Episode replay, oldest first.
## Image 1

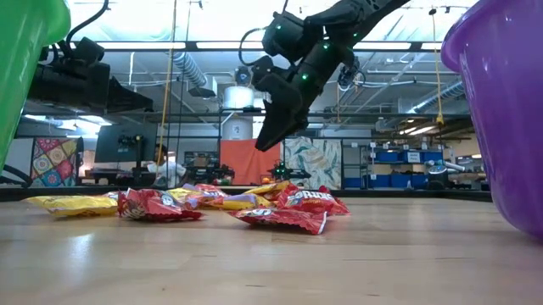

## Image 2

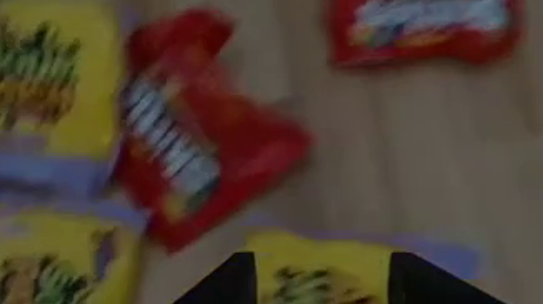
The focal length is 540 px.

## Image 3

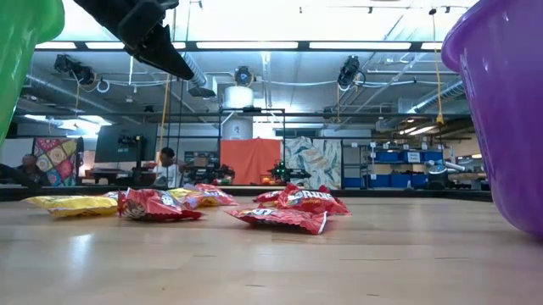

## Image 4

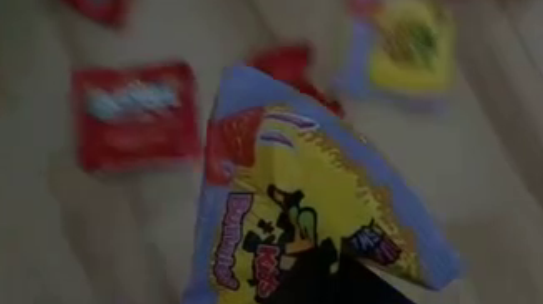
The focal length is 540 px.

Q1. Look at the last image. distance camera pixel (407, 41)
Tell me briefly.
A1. It's roughly 0.38 meters from the lens.

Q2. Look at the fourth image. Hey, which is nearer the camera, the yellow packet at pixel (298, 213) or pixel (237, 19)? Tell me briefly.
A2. Going with the yellow packet at pixel (298, 213).

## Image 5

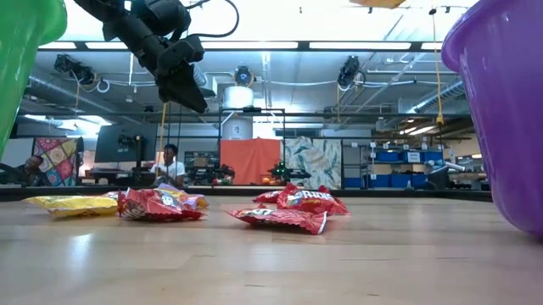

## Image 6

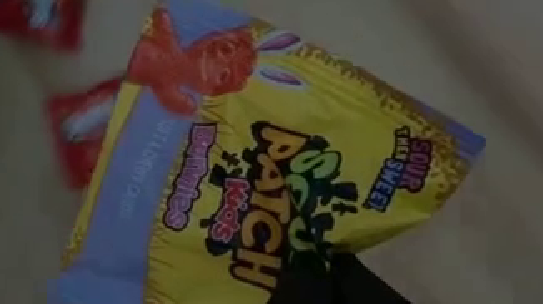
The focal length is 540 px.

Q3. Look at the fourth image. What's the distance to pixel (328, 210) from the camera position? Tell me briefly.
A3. Close to 0.11 meters.

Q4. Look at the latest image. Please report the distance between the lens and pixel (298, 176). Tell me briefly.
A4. The camera is 0.11 meters from pixel (298, 176).

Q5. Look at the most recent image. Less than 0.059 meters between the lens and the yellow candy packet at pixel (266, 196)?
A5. Nope

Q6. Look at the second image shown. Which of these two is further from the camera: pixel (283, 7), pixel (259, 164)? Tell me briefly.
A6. That would be pixel (283, 7).

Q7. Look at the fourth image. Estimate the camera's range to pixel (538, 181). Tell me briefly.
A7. Its depth is about 0.37 meters.

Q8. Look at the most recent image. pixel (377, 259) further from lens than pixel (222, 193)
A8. Yep

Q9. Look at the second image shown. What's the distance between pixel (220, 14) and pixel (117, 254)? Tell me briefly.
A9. It comes to 0.11 meters.

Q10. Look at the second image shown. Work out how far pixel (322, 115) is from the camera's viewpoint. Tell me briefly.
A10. Maybe 0.21 meters.

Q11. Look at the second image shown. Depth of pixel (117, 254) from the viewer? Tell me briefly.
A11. Close to 0.19 meters.

